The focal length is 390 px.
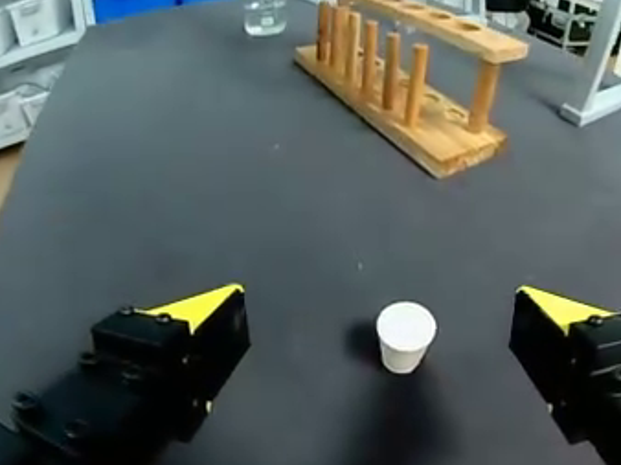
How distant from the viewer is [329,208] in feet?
0.734

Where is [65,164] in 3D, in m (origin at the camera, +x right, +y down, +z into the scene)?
(-0.200, -0.042, 0.265)

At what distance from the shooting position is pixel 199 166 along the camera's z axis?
25.9cm

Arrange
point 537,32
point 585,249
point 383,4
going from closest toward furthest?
point 585,249 → point 383,4 → point 537,32

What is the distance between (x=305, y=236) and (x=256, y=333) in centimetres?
6.3

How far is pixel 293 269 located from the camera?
0.193m

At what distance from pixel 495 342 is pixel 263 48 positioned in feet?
1.344

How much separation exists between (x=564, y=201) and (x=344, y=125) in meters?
0.172

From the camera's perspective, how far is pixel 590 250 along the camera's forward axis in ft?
0.592

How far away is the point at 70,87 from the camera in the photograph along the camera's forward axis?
37.9 cm

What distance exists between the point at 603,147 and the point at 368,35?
0.221m

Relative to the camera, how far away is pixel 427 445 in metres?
0.127

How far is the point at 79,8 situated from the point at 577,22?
3.548m

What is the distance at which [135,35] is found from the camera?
518 millimetres

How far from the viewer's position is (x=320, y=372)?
154 mm

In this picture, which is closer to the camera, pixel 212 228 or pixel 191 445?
pixel 191 445

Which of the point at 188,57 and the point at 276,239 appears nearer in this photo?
the point at 276,239

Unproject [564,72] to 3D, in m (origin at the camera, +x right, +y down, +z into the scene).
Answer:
(0.311, -0.188, 0.371)

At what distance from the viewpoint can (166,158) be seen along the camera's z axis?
0.266 metres

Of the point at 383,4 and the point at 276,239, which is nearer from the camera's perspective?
the point at 276,239

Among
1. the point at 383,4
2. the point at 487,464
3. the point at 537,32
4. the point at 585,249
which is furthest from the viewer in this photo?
the point at 537,32

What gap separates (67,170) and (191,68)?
0.649ft

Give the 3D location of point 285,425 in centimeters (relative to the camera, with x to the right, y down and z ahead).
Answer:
(-1.3, 7.6, 13.8)
